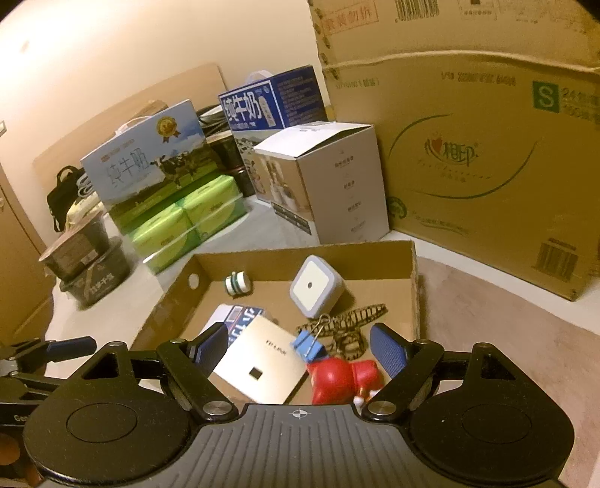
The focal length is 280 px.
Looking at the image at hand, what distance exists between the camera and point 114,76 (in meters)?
1.13

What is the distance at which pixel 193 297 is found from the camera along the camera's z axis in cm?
42.7

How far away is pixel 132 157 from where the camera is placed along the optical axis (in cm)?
48.4

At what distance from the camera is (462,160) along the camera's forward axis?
273 millimetres

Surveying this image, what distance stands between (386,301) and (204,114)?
145.1cm

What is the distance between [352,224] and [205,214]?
0.34 m

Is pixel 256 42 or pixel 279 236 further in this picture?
pixel 256 42

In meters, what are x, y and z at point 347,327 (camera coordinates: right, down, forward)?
(0.055, 0.078, 0.316)

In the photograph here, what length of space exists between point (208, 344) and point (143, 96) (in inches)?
70.32

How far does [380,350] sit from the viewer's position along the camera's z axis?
113 mm

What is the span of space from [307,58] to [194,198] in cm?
97.1

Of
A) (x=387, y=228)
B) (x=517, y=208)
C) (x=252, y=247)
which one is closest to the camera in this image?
(x=517, y=208)

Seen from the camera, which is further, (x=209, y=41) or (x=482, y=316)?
(x=209, y=41)

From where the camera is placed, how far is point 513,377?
0.06 metres

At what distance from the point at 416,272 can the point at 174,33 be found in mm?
1972

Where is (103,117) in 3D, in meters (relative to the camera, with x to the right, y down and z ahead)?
(-1.125, -0.817, 1.165)

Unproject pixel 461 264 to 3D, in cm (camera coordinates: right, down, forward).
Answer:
(22.7, 0.6, 34.8)

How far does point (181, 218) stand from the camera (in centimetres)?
54.4

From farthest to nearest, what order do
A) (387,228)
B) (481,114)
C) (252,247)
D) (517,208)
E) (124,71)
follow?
(124,71) → (252,247) → (387,228) → (517,208) → (481,114)

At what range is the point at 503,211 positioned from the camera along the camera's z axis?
0.869 feet

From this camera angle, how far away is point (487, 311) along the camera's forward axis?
278 millimetres

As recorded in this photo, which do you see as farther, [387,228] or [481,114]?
[387,228]

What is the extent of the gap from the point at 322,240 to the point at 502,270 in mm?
257
